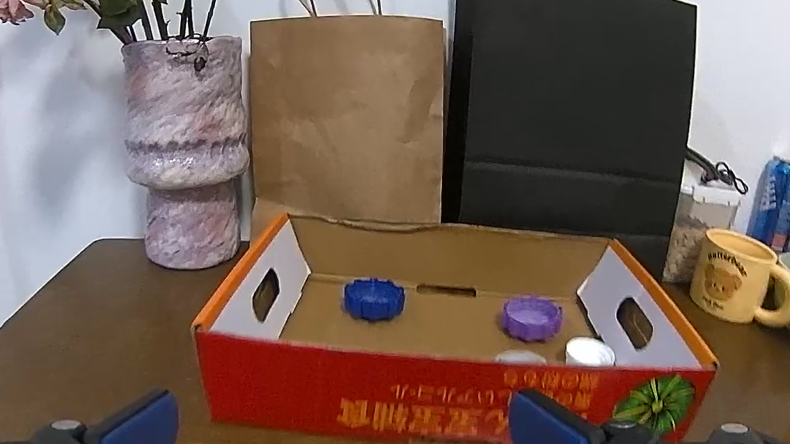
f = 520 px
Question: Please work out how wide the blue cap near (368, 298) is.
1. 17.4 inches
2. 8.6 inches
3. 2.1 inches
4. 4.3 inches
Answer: 3

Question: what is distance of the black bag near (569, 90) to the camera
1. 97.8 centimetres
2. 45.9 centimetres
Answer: 2

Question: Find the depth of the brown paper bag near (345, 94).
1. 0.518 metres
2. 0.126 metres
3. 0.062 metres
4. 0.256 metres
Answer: 1

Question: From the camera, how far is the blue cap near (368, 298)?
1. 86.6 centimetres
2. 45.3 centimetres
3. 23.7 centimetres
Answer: 2

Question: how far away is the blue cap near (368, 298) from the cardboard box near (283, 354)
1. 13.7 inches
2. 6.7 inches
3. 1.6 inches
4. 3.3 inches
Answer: 2

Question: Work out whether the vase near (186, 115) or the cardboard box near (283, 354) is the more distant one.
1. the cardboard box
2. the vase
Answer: 2

